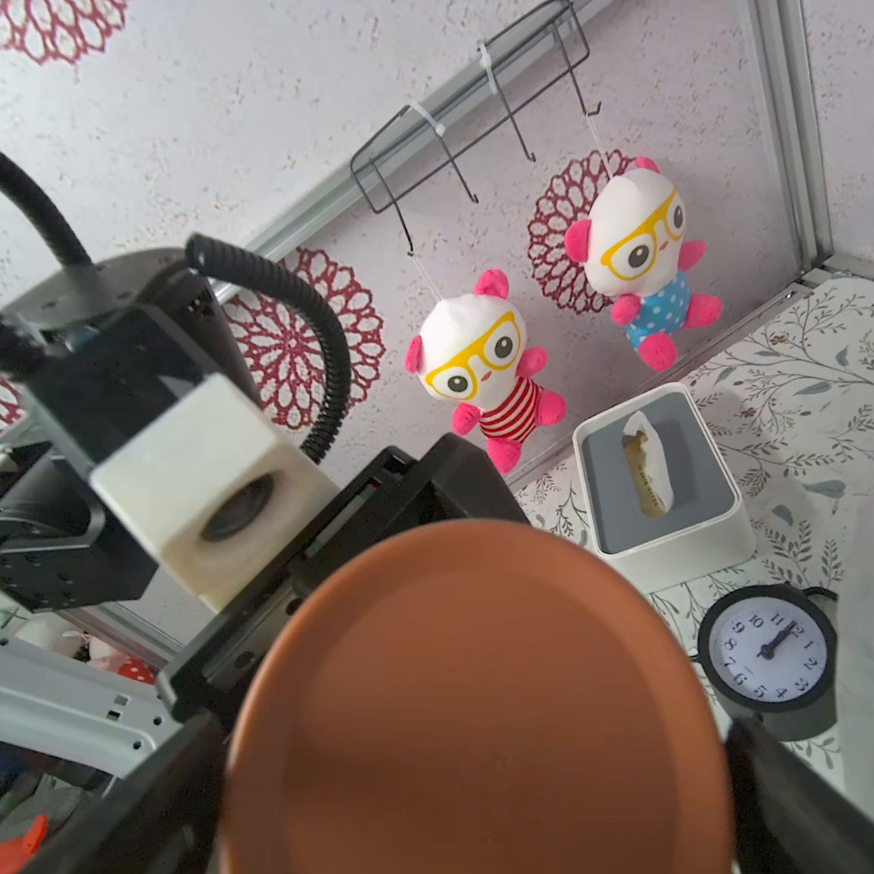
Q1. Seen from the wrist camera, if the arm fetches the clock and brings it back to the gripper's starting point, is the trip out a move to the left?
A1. No.

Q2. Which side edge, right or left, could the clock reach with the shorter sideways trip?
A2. Right.

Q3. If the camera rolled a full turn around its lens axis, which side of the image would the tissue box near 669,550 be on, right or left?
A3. Right.

